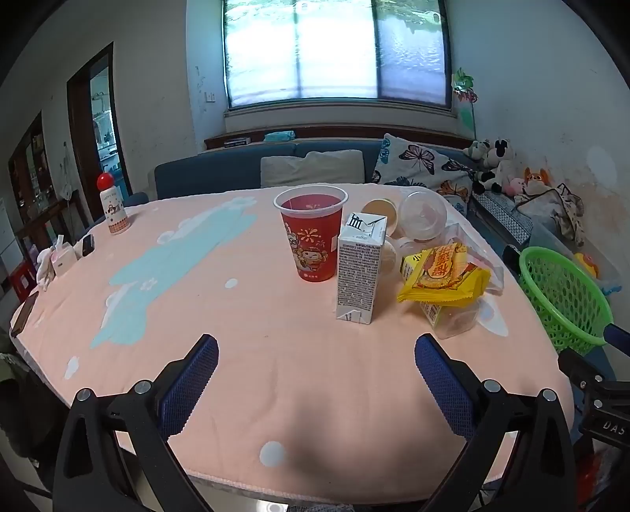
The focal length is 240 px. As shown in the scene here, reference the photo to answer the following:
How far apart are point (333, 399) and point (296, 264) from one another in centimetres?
19.2

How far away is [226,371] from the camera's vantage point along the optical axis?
0.224 metres

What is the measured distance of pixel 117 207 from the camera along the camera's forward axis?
20.43 inches

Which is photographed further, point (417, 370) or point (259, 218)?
point (259, 218)

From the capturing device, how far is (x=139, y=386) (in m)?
0.062

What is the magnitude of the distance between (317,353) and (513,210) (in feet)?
4.015

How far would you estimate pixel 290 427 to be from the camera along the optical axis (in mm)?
177

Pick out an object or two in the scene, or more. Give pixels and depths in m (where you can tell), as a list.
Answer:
- basket [563,299]
- table [276,378]: 0.218 m
- milk carton [360,268]: 0.226 m

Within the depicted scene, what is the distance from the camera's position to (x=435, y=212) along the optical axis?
1.024 ft

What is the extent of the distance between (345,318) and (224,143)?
5.455ft

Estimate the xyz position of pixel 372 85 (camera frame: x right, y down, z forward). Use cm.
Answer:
(50.0, -157.5, 161.9)

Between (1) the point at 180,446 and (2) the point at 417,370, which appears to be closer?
(1) the point at 180,446

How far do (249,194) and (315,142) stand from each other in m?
0.853

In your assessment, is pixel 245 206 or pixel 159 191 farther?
pixel 159 191

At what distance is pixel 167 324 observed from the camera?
0.278 m

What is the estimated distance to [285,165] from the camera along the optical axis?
50.00 inches

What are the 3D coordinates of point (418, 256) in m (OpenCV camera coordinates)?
(0.137, -0.015, 0.299)

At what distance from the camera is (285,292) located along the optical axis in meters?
0.322
